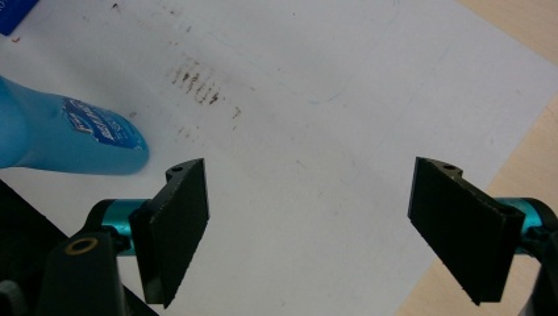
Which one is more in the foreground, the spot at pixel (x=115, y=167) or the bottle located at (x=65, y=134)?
I'd say the bottle located at (x=65, y=134).
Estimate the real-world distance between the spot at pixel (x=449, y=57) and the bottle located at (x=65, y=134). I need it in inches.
Best guess: 15.7 inches.
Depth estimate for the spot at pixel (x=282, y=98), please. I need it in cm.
Roughly 34.2 centimeters from the viewpoint.
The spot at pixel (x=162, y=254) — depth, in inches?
The camera is 2.8 inches from the spot at pixel (x=162, y=254).
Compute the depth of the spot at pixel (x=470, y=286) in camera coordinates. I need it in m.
The spot at pixel (x=470, y=286) sits about 0.077 meters away.
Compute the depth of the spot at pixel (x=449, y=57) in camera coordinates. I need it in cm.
Depth: 33.6 centimeters.
